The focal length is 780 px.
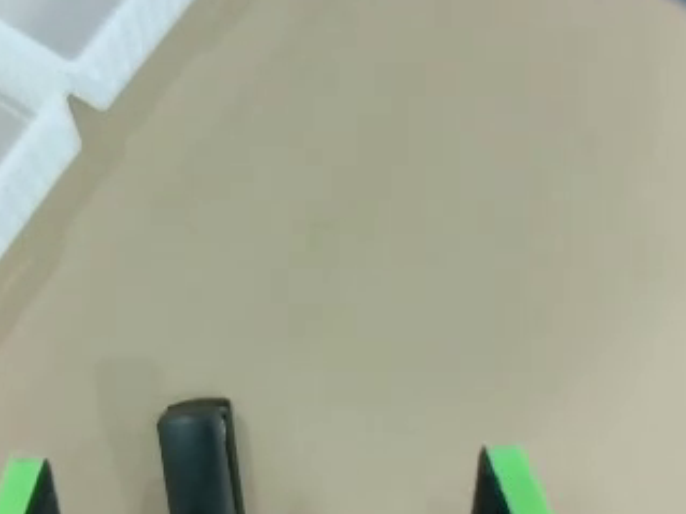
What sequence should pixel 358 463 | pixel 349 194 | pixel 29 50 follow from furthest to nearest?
pixel 349 194
pixel 358 463
pixel 29 50

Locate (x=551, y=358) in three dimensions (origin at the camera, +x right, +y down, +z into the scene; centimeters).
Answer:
(11.2, 5.3, 40.5)

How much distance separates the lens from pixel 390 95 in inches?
17.08

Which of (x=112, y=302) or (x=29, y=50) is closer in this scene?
(x=29, y=50)

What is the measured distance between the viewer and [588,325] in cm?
41.0

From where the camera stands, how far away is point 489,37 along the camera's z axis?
44.7 cm

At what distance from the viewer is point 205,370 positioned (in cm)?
39.3

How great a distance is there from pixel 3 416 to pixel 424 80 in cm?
29.8

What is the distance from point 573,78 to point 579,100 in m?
0.014

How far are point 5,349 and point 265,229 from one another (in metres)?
0.155

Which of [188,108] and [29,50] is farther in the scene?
[188,108]

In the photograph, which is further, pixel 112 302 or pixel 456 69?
pixel 456 69

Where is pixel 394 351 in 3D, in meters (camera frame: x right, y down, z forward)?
(0.027, 0.049, 0.401)

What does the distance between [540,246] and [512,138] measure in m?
0.063

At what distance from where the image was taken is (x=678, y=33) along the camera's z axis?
45.8 centimetres

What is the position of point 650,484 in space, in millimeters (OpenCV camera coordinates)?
(169, 123, 391)

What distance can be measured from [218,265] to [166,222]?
0.037m

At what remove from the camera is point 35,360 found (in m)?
0.388

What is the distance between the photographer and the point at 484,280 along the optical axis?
41.2 centimetres

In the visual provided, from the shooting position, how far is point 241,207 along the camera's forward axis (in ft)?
1.357

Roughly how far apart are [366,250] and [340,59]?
113 millimetres

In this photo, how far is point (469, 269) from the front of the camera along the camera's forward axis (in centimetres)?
41.3

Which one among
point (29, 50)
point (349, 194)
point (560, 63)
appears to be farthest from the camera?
point (560, 63)
